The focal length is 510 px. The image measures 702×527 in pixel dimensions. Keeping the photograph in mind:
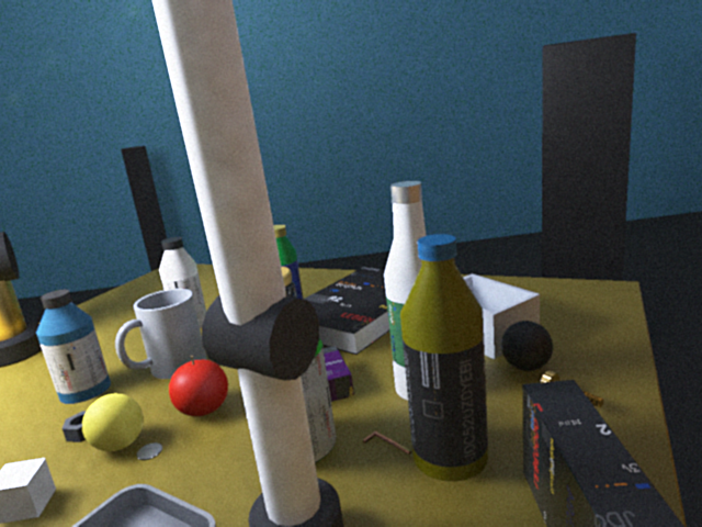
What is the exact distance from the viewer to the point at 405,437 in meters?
0.496

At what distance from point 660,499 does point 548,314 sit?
445mm

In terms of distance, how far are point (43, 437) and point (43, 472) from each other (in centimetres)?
11.7

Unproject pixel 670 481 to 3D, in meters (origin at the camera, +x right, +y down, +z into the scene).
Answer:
(0.256, 0.174, 0.406)

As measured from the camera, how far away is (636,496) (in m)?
0.287

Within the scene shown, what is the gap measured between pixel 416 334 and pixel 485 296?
342 mm

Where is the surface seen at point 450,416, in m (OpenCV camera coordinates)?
(0.081, 0.124, 0.413)

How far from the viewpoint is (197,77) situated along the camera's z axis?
0.879ft

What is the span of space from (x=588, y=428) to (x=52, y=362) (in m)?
0.585

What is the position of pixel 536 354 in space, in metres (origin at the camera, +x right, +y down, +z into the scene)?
(0.202, 0.098, 0.552)

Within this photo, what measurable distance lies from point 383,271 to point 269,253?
56.9 centimetres

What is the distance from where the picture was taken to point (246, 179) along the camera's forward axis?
291 mm

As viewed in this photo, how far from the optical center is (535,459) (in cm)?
38.9

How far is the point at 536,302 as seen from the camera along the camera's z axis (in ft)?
2.097

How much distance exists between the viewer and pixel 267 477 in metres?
0.355

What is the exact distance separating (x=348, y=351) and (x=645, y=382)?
0.344 metres

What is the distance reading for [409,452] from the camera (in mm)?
472

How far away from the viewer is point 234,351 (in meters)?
0.319
